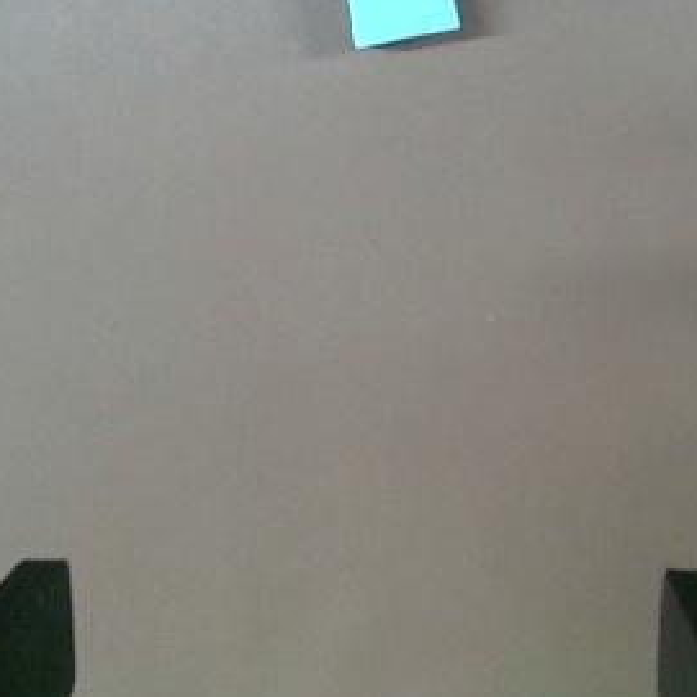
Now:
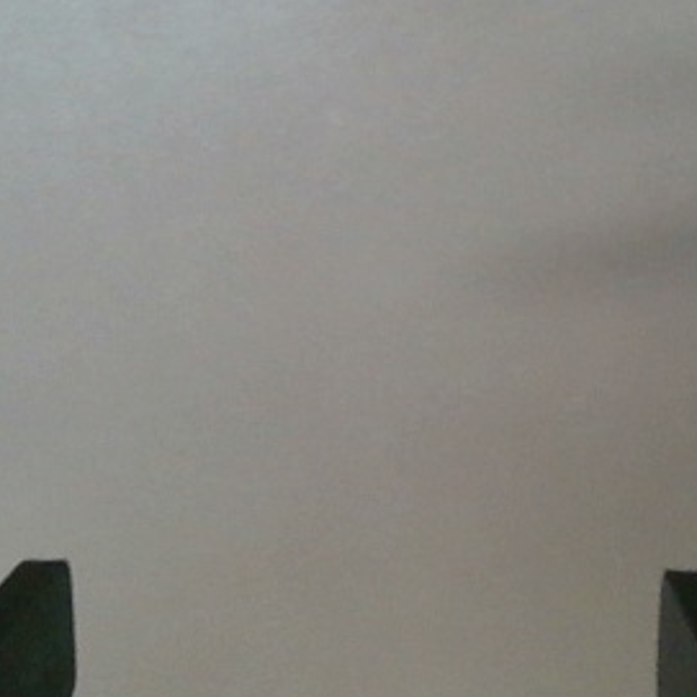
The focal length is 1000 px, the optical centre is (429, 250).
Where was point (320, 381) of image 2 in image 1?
[266, 280]
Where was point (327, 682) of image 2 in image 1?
[251, 554]
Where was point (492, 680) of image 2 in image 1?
[397, 563]
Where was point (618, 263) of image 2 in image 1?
[537, 197]
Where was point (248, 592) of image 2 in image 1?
[186, 466]
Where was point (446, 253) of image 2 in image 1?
[387, 174]
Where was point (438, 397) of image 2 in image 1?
[370, 303]
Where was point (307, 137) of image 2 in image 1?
[273, 61]
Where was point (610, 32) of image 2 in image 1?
out of view
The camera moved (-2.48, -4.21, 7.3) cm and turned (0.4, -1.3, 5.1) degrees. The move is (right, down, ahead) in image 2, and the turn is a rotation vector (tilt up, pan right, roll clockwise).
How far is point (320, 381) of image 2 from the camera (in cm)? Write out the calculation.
Same point in image 1: (266, 280)
Lens distortion: small
With the camera's turn undone = (266, 280) rotated by (-0.4, 1.3, -5.1) degrees = (293, 300)
Parallax in y = 300 − 381 = -81 px
Pixels from centre = 300 − 250 = 50 px
Depth = (focal length × move down − pixels from centre × move ahead) / parallax = (1000 × (-4.21) − 50 × 7.3) / (-81) = (-4210 − 365) / (-81) = -4575 / (-81) = 56.5 cm
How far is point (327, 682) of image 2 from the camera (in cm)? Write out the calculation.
Same point in image 1: (251, 554)
Lens distortion: small
With the camera's turn undone = (251, 554) rotated by (-0.4, 1.3, -5.1) degrees = (302, 574)
Parallax in y = 574 − 682 = -108 px
Pixels from centre = 574 − 250 = 324 px
Depth = (focal length × move down − pixels from centre × move ahead) / parallax = (1000 × (-4.21) − 324 × 7.3) / (-108) = (-4210 − 2365.2) / (-108) = -6575.2 / (-108) = 60.9 cm
